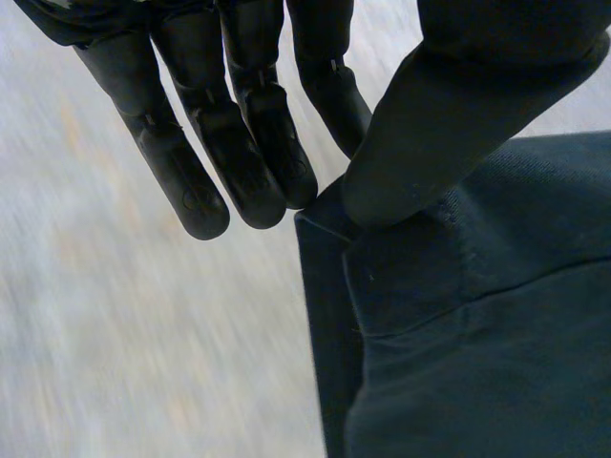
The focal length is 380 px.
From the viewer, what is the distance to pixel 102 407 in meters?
0.50

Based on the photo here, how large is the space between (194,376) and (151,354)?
0.220ft

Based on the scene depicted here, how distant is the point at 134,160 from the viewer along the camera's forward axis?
0.57 metres

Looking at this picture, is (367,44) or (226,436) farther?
(367,44)

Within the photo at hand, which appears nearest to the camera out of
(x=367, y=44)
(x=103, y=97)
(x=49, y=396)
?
(x=49, y=396)

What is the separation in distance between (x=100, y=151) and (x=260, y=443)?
0.49 m

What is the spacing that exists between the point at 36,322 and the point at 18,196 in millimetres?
183

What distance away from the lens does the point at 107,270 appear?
1.746 feet

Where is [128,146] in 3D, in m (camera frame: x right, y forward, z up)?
(-0.274, 0.574, 0.132)

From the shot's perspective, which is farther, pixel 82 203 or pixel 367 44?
pixel 367 44

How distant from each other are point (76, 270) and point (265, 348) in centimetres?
29.0

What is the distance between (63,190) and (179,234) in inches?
7.00

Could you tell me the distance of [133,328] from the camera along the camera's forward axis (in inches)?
20.56

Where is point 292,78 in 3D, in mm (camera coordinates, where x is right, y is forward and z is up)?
(-24, 652, 268)

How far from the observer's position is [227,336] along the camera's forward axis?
0.54 meters

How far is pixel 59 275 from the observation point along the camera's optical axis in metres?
0.52

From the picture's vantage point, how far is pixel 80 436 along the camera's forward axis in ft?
1.59

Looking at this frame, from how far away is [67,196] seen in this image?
0.54m

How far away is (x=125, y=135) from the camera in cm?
57.8

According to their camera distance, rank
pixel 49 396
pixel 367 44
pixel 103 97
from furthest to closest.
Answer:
pixel 367 44, pixel 103 97, pixel 49 396

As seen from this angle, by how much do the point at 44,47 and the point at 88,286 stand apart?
1.269 ft

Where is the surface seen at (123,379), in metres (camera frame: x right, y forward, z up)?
(-0.249, 0.507, -0.201)

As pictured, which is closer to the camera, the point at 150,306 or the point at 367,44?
the point at 150,306
